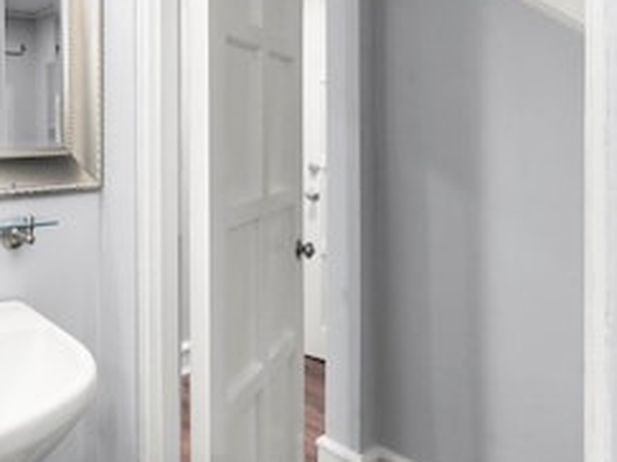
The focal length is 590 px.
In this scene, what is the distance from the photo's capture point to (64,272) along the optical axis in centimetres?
127

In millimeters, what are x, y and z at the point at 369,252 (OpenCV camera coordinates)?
(154, 52, 2127)

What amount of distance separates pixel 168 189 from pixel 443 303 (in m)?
1.11

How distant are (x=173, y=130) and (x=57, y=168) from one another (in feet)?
0.91

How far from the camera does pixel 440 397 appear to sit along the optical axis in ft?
6.96

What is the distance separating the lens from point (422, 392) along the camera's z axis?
216 cm

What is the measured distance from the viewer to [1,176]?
1107 mm

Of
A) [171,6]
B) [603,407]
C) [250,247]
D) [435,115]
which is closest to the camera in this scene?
[603,407]

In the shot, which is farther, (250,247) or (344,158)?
(344,158)

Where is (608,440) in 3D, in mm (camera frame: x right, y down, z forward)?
(273, 200, 767)

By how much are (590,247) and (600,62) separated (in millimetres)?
193

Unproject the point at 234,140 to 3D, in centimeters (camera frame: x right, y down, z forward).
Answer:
(-17, -20, 132)

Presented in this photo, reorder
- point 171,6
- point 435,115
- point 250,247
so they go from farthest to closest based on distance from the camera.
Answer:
point 435,115, point 250,247, point 171,6

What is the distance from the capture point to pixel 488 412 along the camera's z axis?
204 centimetres

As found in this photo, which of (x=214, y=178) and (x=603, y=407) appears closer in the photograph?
(x=603, y=407)

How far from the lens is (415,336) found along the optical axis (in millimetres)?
2143

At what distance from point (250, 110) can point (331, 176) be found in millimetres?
718

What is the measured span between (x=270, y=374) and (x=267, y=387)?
1.3 inches

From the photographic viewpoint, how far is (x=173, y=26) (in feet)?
3.87

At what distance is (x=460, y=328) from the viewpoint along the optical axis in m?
2.05

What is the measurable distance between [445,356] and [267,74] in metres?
1.07

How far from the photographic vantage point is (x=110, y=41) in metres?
1.22

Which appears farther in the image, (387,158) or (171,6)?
(387,158)
